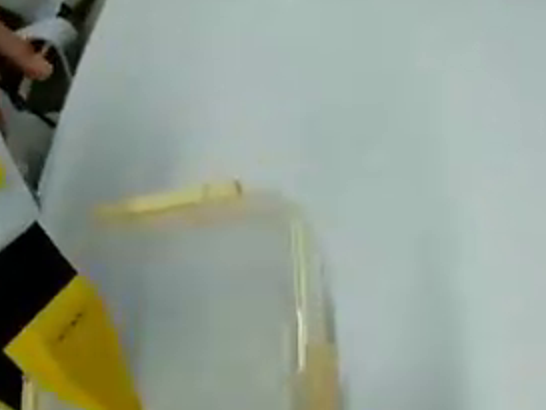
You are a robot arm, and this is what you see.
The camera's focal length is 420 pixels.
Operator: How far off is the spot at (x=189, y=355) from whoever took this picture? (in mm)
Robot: 196 millimetres
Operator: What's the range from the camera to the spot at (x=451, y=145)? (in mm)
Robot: 217 millimetres
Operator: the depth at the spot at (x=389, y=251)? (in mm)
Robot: 198 millimetres
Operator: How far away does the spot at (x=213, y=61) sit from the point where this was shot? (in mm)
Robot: 295 millimetres
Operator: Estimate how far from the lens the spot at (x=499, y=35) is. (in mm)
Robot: 247 millimetres
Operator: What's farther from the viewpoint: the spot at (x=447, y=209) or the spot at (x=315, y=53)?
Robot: the spot at (x=315, y=53)
